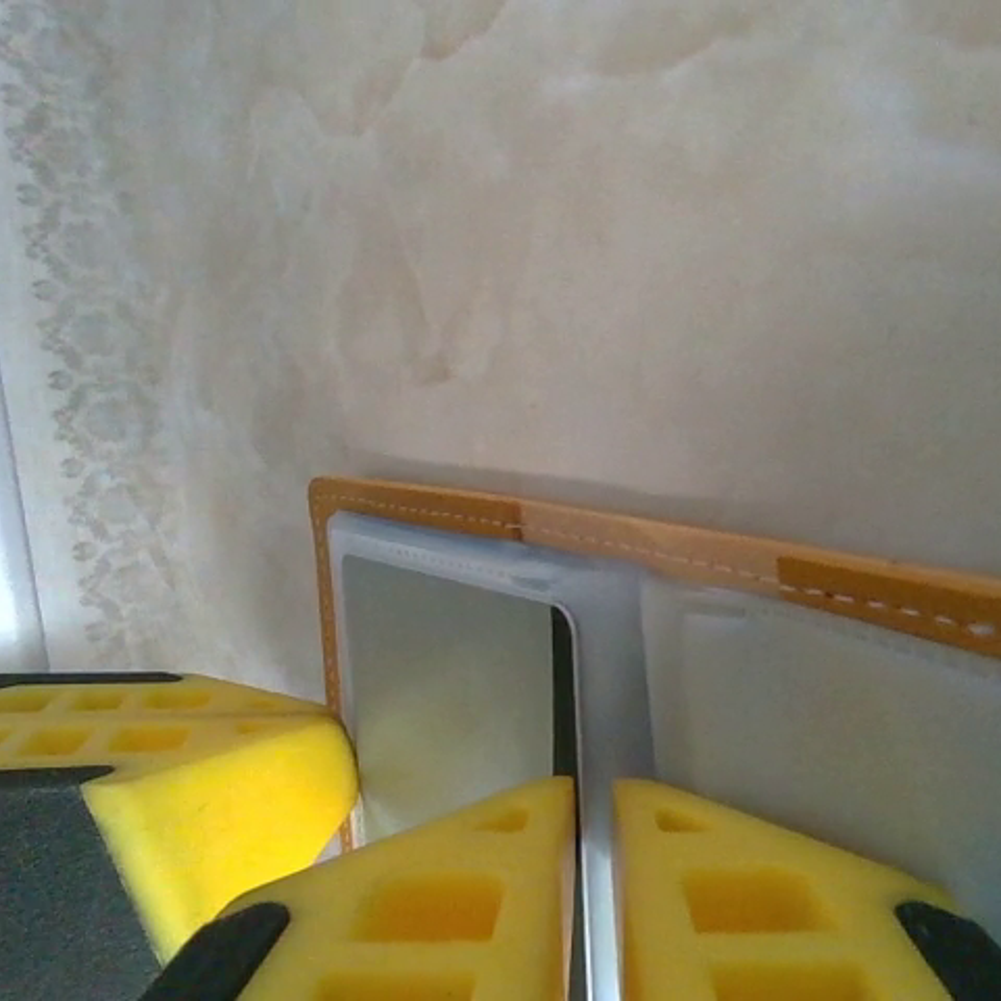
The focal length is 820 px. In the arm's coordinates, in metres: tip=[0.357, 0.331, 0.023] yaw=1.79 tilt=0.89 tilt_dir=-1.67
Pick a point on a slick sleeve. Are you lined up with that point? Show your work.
Slick sleeve: at (609, 668)
Where the gripper would land if lowered straight down: (664, 786)
Offset right in the image: about -0.002 m
Offset up in the image: about 0.017 m
Image right, in the arm's axes = (cos(yaw), sin(yaw)) = (cos(1.79), sin(1.79)) = (-0.217, 0.976)
Image up, in the arm's axes = (-sin(yaw), cos(yaw)) = (-0.976, -0.217)
Move = offset right * image right + offset up * image up = -0.002 * (-0.217, 0.976) + 0.017 * (-0.976, -0.217) = (-0.016, -0.006) m
Goal = tip + move = (0.357, 0.331) + (-0.016, -0.006) = (0.341, 0.325) m
Distance to move = sqrt((-0.016)^2 + (-0.006)^2) = 0.017 m
Lined up (within 0.02 m)? 0.017 < 0.02, so yes
